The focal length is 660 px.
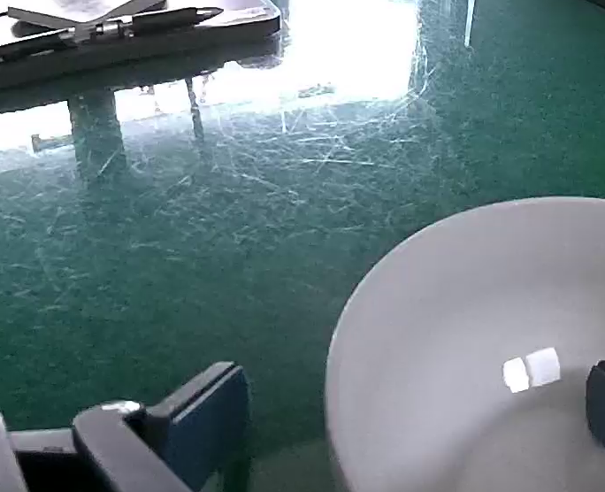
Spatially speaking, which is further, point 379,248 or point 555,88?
point 555,88

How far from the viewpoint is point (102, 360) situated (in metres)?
0.175

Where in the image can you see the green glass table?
(141,223)

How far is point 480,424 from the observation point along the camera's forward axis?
0.455ft

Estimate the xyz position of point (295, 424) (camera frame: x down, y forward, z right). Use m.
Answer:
(0.044, 0.159, -0.002)

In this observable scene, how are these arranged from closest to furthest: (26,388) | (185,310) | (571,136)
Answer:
1. (26,388)
2. (185,310)
3. (571,136)

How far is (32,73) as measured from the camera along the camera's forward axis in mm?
313

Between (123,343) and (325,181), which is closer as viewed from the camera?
(123,343)

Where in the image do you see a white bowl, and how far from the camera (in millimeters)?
(548, 311), 138 millimeters

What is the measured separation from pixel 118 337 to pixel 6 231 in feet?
0.239

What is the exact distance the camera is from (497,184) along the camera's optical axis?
24.1 centimetres

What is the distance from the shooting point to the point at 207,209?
230 millimetres

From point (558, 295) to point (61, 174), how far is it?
0.632ft

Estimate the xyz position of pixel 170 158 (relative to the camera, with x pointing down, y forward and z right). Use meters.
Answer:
(-0.034, 0.256, -0.053)

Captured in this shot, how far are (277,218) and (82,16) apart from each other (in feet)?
0.647

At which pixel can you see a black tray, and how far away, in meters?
(98, 38), 0.326 meters

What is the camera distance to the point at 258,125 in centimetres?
27.8

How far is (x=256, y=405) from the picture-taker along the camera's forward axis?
0.164 meters

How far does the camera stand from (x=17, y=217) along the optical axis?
0.745 ft
